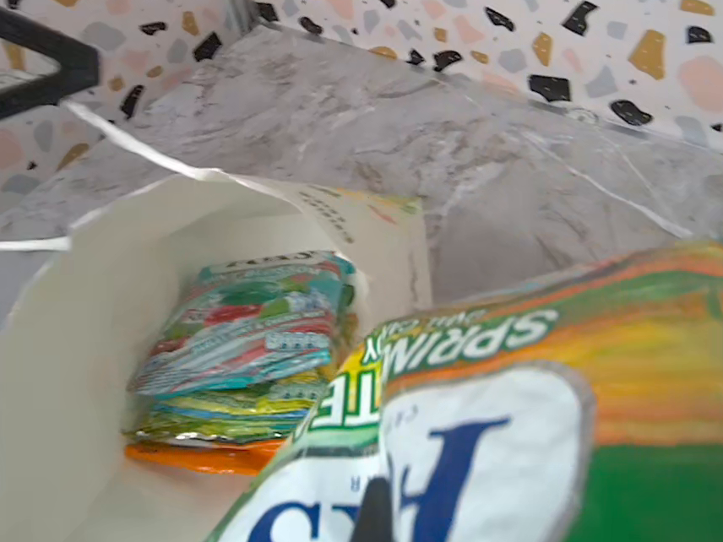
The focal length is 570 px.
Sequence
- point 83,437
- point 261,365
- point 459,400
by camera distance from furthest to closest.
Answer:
point 261,365 → point 83,437 → point 459,400

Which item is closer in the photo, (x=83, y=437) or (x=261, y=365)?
(x=83, y=437)

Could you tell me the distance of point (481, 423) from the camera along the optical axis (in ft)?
0.27

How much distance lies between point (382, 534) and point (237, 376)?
31.3 cm

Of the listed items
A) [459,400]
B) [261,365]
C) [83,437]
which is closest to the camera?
[459,400]

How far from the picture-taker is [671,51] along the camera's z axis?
55.1 cm

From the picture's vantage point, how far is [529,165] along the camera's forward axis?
23.61 inches

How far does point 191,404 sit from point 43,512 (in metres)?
0.10

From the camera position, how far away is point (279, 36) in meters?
0.86

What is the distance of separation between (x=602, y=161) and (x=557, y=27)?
159mm

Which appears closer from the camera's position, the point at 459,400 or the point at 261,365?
the point at 459,400

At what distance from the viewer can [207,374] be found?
387 millimetres

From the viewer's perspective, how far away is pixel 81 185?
70.6cm

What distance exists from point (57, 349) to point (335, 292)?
7.29 inches

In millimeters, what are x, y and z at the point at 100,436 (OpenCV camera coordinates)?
(-149, 86, 355)

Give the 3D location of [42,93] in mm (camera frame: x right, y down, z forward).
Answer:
(-125, -67, 226)

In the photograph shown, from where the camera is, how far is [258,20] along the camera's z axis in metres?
0.92

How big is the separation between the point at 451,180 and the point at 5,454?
45.2cm

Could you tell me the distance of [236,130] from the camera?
724mm

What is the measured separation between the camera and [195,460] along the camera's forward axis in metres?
0.38

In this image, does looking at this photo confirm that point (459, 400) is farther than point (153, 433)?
No

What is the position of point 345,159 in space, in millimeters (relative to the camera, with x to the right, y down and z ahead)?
(-18, -124, 657)

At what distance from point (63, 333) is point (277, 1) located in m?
0.72
